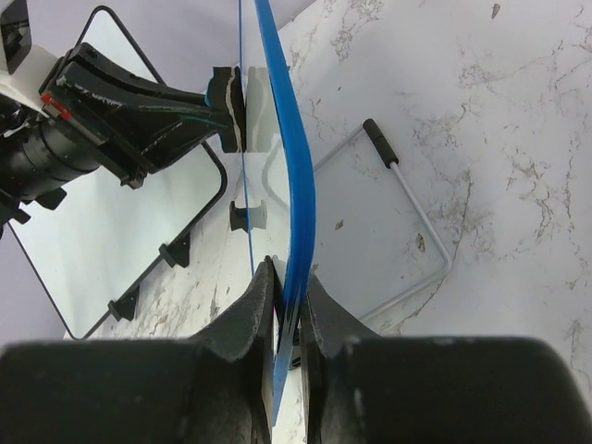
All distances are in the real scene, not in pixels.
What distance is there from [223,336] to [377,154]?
24.0 centimetres

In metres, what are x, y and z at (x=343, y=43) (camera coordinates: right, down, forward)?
(0.052, -0.188, 0.378)

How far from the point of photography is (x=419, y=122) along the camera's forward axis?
0.269 metres

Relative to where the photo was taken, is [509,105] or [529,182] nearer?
[529,182]

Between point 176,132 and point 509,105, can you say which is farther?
point 176,132

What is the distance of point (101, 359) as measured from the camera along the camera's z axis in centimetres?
3.3

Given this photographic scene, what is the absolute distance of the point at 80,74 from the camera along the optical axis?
0.845 ft

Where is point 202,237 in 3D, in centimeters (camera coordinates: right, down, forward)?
(-11.8, 1.8, 46.1)

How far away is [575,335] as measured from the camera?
16.2cm

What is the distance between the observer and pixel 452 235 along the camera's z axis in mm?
221

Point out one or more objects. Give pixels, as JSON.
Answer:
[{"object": "wire stand", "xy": [418, 205]}]

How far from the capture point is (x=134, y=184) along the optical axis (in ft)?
0.999

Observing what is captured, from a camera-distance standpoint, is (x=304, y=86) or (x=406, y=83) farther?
(x=304, y=86)

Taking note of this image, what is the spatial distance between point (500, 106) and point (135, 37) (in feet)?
1.790

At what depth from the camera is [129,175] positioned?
0.302 m

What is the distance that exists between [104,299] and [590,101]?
580 mm

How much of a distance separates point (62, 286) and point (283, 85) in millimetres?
618

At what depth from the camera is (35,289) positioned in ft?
2.630
